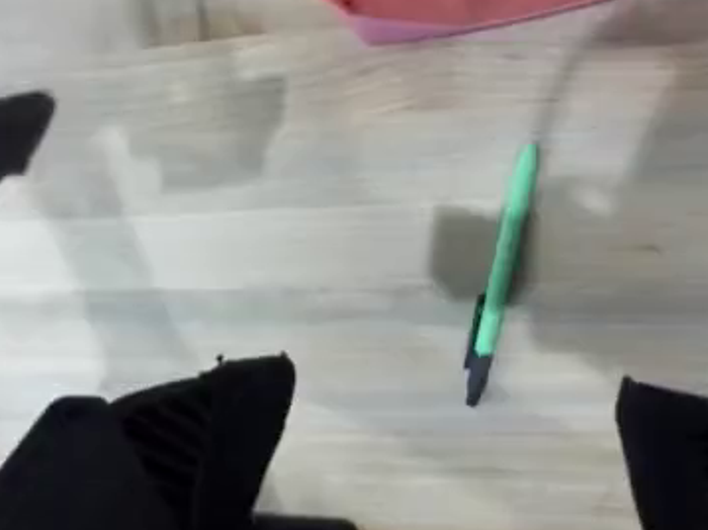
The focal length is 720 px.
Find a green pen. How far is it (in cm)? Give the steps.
Location: (499, 269)
Edges: (467, 402), (532, 143)
Size in pixels = √((532 - 467)² + (402 - 143)²) = 267 px
Real size ≈ 14.5 cm
Distance = focal length · real size / size in pixels = 720 · 14.5 / 267 = 39.1 cm
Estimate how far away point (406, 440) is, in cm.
43.1
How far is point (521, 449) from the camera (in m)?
0.417
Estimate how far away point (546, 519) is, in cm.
42.9
